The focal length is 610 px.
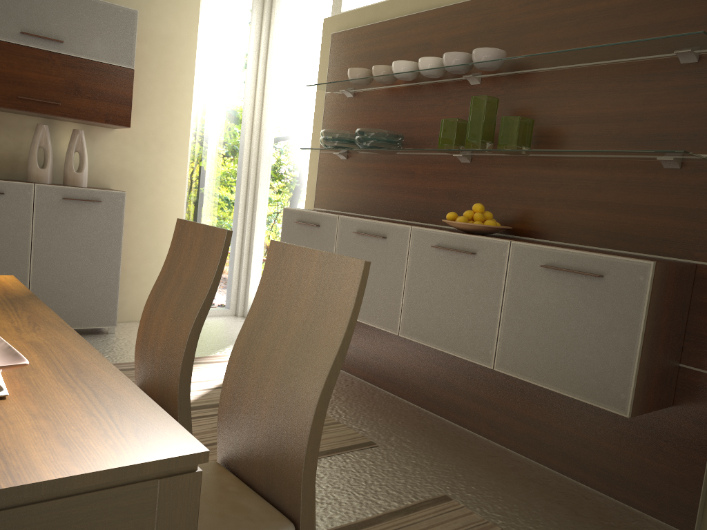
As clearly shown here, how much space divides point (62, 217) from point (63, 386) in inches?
135

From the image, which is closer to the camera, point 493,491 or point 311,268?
point 311,268

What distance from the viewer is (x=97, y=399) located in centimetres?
94

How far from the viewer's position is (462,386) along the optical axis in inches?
128

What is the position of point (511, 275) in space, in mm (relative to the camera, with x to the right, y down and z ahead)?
(674, 46, 2605)

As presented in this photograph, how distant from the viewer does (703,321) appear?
2328 mm

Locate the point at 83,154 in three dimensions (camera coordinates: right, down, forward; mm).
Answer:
(-1842, -757, 4183)

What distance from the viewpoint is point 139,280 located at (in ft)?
15.6

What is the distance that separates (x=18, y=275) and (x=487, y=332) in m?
3.01

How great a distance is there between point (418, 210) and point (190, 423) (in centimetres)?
215

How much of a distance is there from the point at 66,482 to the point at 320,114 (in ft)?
12.9

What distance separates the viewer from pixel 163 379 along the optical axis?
5.76ft

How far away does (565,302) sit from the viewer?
241 centimetres

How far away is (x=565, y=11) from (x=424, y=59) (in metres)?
0.73

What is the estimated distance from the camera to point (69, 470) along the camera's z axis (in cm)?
71

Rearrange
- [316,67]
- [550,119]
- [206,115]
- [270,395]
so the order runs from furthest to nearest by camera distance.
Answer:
[206,115] > [316,67] > [550,119] > [270,395]

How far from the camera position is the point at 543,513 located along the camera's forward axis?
2404 mm

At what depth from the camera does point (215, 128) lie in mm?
5087

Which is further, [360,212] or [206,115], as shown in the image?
[206,115]

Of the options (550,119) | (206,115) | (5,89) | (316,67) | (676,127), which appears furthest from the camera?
(206,115)

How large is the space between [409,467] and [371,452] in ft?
0.68

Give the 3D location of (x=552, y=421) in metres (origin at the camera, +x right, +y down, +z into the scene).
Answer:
(0.92, 0.73, 2.83)

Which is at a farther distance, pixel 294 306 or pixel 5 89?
pixel 5 89
